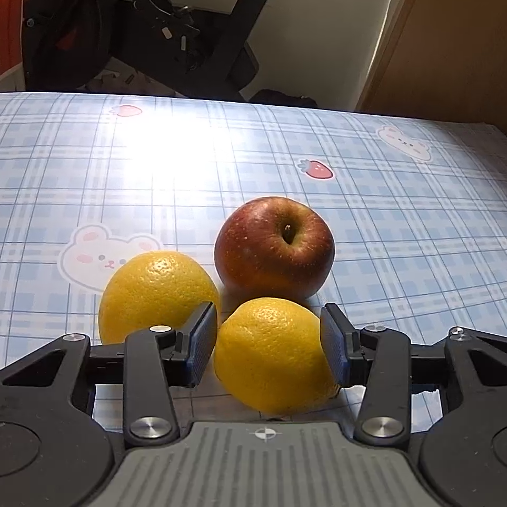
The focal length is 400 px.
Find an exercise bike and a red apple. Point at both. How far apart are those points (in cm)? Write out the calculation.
Exercise bike: at (77, 24), depth ≈ 87.4 cm
Red apple: at (275, 247), depth ≈ 20.1 cm
Difference across the image ≈ 73.4 cm
Depth difference = 87.4 − 20.1 = 67.3 cm
Total distance = √(difference across the image² + depth difference²) = √(73.4² + 67.3²) = 99.6 cm
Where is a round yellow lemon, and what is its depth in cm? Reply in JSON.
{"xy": [158, 288], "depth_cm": 16.9}
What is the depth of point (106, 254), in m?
0.236
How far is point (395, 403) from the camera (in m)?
0.065
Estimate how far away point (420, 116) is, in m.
0.562
